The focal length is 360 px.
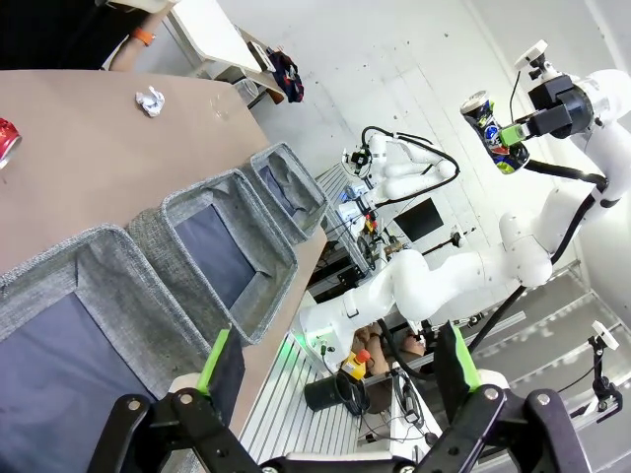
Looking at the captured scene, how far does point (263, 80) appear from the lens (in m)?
2.02

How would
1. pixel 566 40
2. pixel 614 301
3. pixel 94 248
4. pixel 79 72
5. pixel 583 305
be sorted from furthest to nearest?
pixel 583 305
pixel 614 301
pixel 566 40
pixel 79 72
pixel 94 248

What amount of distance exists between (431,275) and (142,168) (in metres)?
0.70

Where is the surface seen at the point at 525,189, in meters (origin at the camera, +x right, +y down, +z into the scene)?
(2.123, -0.546, 3.241)

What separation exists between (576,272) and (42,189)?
173.43 inches

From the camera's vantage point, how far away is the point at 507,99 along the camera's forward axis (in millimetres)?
3004

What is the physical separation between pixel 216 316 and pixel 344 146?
332.1 cm

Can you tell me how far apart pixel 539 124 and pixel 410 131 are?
3.17 m

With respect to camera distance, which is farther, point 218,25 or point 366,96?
point 366,96

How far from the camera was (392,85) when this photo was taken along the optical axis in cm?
324.3

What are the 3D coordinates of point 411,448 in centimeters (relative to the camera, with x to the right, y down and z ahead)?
(29.9, 66.5, 99.5)

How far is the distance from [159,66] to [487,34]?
312.7 cm

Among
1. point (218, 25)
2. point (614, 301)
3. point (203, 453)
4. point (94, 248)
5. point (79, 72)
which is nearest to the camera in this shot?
point (203, 453)

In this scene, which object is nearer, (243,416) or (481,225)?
(243,416)

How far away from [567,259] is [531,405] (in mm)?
4259

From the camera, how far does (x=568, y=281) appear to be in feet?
10.88

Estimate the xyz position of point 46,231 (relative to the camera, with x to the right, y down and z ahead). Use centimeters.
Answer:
(-30.1, -1.3, 31.4)

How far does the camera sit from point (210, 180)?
0.52 m

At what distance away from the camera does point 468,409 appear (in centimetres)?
8.8

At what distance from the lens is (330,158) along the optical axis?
142.04 inches

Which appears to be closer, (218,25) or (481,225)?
(218,25)

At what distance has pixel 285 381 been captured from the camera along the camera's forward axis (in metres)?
0.84

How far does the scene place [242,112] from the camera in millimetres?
1015
